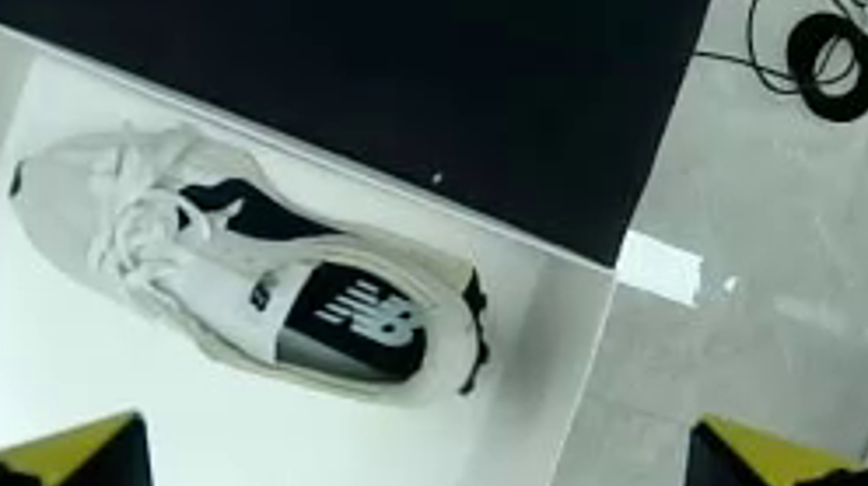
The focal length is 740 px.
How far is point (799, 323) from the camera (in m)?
1.182
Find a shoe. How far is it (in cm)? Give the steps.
Position in the image: (166, 222)
Opposite edges: (206, 354), (283, 200)
Span in pixels = sqrt((283 - 206)^2 + (354 - 200)^2) = 172 px
Real span: about 9.1 cm
Distance from the camera = focal length * real span / span in pixels = 740 * 9.1 / 172 = 39.2 cm
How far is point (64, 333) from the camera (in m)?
0.447
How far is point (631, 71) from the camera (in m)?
0.442
